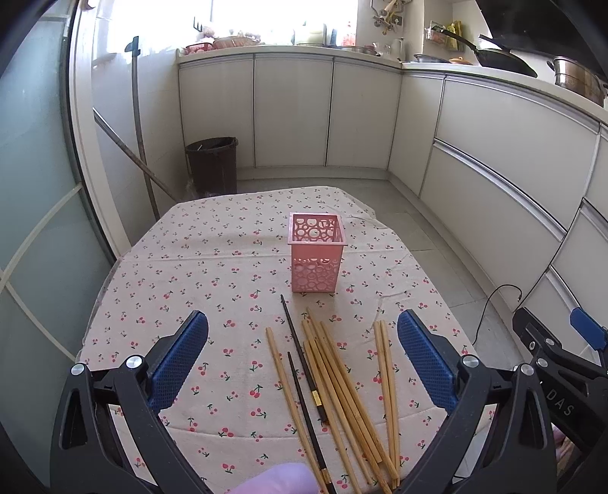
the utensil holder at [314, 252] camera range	12.1 in
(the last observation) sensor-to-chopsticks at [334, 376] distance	10.0 in
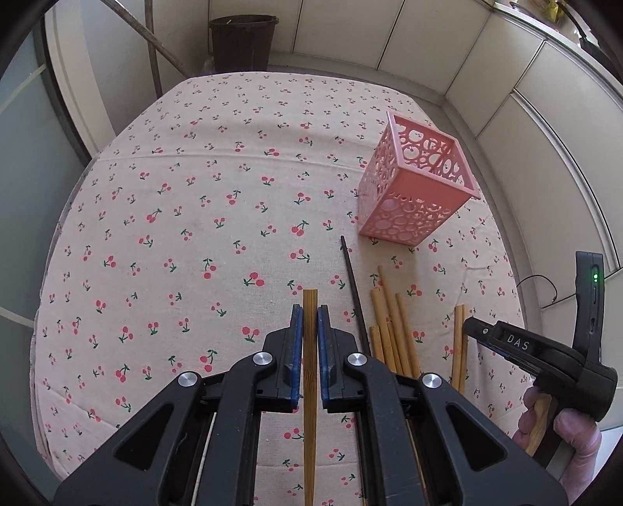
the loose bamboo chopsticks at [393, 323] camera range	7.9 in
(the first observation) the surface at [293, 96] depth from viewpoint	40.0 in
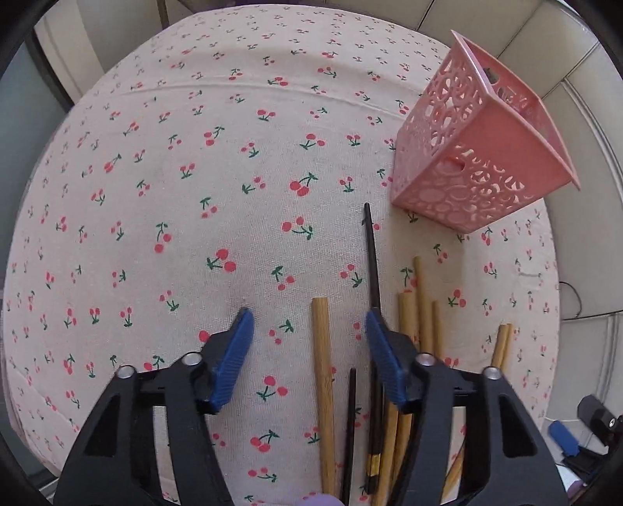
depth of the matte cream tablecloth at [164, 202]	5.0 in
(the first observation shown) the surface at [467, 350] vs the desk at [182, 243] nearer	the surface at [467, 350]
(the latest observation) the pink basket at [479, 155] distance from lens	3.1 in
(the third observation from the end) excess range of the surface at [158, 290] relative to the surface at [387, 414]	5.2 in
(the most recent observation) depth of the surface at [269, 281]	5.0 in
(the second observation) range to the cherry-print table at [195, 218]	8.3 in
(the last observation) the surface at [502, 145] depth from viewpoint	2.6 in
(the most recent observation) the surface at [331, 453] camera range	4.2 in
